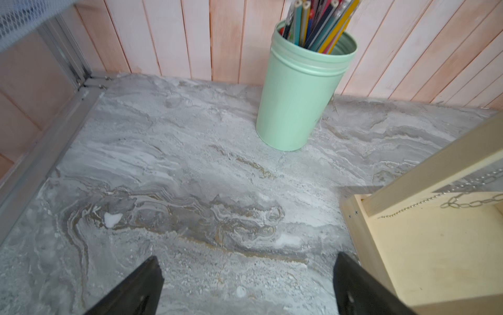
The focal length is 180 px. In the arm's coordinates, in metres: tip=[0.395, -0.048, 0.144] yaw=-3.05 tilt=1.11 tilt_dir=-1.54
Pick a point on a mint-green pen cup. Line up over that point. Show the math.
Mint-green pen cup: pixel (299, 95)
Going straight down, the gripper lands at: (233, 281)
Gap right in the picture ≈ 0.072 m
Gap up in the picture ≈ 0.183 m
Picture right, in the arm's axes = (cos(yaw), sin(yaw)) = (cos(-3.05), sin(-3.05)) = (-0.996, -0.091)
Picture up, in the arm's axes = (-sin(yaw), cos(yaw)) = (0.091, -0.996)
Move = gap right × picture right + gap up × picture up = 0.072 × (-0.996, -0.091) + 0.183 × (0.091, -0.996) = (-0.055, -0.189) m
Target = tip + move = (0.395, -0.048) + (-0.055, -0.189) = (0.340, -0.237) m
Length of the move = √((-0.055)² + (-0.189)²) = 0.197 m
Lined up before the move (within 0.02 m)? 0.197 ≥ 0.02, so no
